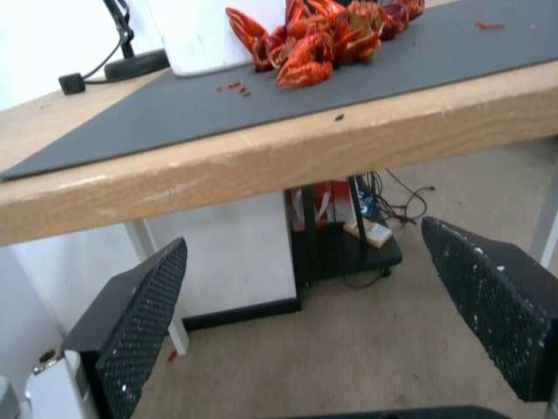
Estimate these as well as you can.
From where the picture was taken, the point at (x=453, y=219) is about 133.6 centimeters away.
The camera's distance to the point at (x=29, y=190) comes out to 17.0 centimeters.
Between the point at (x=210, y=85) and the point at (x=70, y=266), the one closer to the camera is the point at (x=210, y=85).
Depth-wise, the point at (x=338, y=284) exceeds the point at (x=192, y=250) by 16.4 centimeters.
The point at (x=338, y=284) and the point at (x=192, y=250) are 59.8 centimeters apart.
